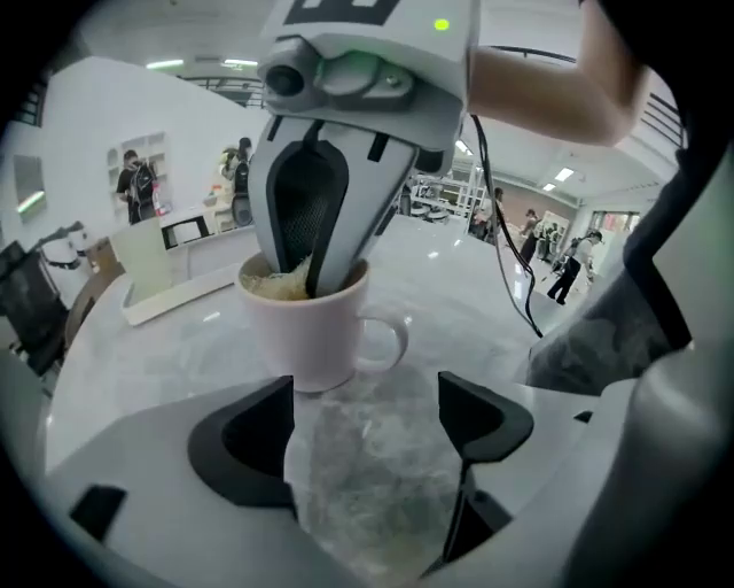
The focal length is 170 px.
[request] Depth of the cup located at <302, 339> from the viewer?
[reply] The depth is 10.5 cm.
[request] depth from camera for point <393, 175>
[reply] Depth: 8.6 cm.
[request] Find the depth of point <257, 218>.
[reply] Estimated at 11.1 cm.
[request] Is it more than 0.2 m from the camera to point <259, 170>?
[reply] No.
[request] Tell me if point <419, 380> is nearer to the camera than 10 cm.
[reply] No.
